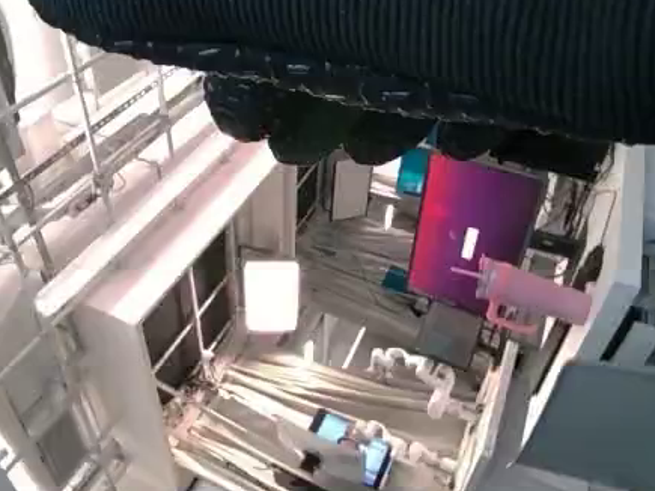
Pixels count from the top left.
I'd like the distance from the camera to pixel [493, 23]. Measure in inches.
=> 2.4 in
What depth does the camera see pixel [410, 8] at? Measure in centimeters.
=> 6.2 cm
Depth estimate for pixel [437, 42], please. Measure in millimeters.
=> 63 mm
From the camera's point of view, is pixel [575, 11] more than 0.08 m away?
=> no
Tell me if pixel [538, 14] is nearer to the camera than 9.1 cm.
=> yes
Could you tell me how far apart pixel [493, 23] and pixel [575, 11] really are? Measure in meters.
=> 0.008 m
